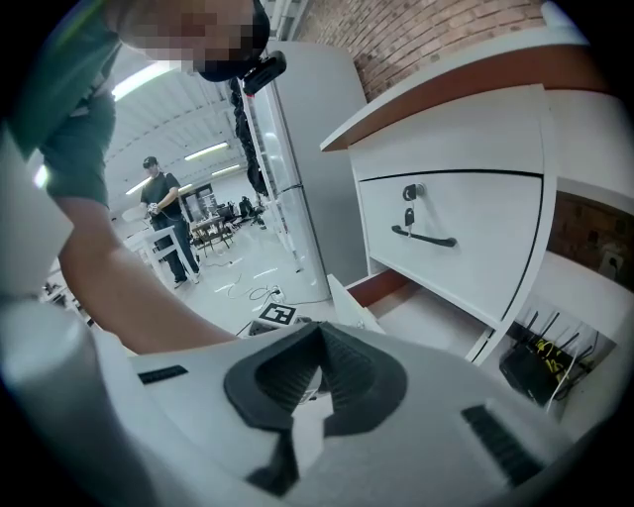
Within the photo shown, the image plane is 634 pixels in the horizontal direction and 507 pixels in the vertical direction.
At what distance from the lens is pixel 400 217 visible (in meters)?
0.235

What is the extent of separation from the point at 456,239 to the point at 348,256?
2.239 feet

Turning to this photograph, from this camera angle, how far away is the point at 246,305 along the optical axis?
41.47 inches

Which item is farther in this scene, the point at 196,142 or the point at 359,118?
the point at 196,142

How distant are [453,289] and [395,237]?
134 mm

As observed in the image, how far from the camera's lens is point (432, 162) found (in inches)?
5.73

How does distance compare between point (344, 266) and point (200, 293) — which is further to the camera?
point (200, 293)

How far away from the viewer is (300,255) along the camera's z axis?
1041mm

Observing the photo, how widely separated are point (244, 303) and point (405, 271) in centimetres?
117.6

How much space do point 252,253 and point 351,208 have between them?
185.0 centimetres

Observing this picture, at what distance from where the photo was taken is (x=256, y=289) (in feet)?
4.003

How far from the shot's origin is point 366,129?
0.188 m

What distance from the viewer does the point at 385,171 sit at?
0.741 ft

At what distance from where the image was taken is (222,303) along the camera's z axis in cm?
114.5

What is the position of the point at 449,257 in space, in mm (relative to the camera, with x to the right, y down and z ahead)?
(186, 13, 170)

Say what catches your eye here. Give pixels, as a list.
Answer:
- open drawer (405, 297)

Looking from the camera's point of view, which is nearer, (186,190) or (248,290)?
(248,290)

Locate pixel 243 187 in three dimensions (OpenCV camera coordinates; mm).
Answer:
(-2545, -2110, 4624)
